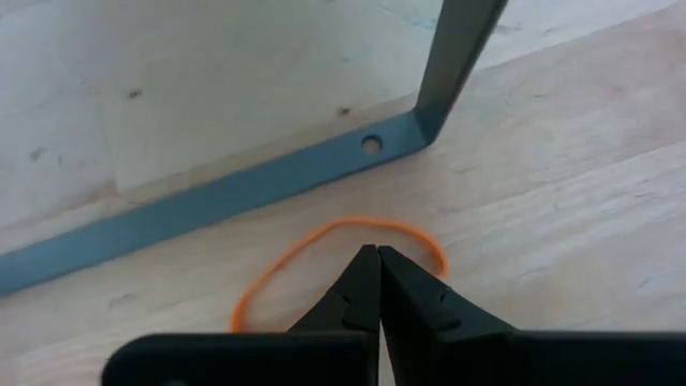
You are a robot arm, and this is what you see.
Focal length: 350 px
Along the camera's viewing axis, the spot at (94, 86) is 14.4cm out.
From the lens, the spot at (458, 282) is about 11.9cm away.
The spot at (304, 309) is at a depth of 12.3cm.
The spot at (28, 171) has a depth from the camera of 14.2cm.
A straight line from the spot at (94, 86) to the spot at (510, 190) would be 17.0cm long.
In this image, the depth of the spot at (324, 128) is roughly 13.1cm.
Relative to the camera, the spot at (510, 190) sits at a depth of 12.1cm.
